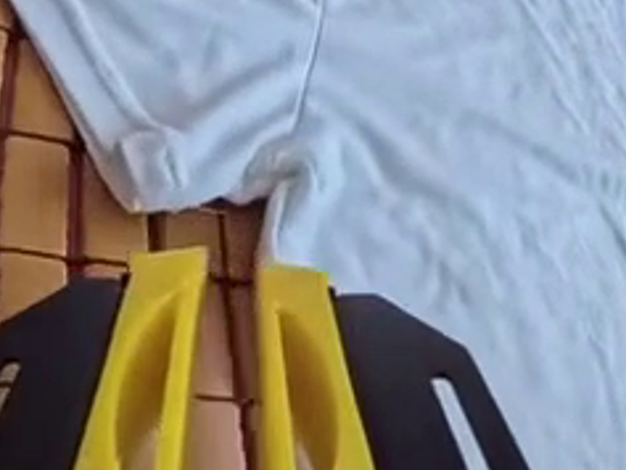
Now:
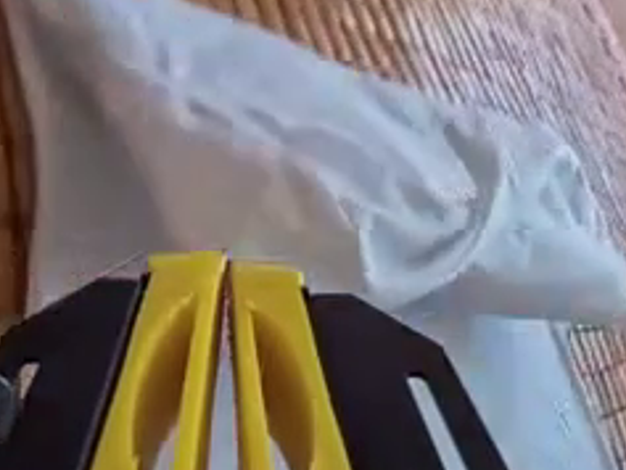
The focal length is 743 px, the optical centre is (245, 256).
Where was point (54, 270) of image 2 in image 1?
out of view
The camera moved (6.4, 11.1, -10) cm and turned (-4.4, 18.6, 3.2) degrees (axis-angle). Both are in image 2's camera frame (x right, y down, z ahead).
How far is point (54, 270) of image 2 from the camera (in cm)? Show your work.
Match in image 1: out of view, so can't triangulate
Depth by eye ~ 29.5 cm
